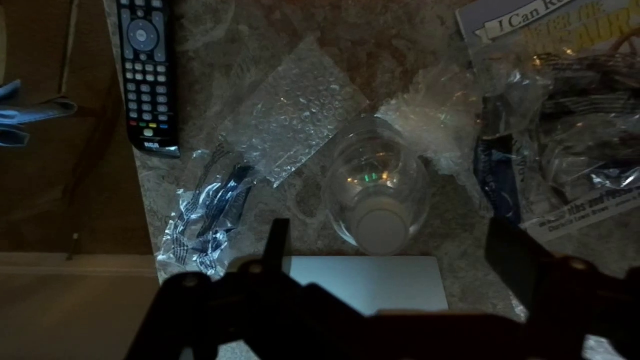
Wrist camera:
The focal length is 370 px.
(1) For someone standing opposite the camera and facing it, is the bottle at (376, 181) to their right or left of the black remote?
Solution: left
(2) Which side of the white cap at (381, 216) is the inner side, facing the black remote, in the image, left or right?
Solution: left
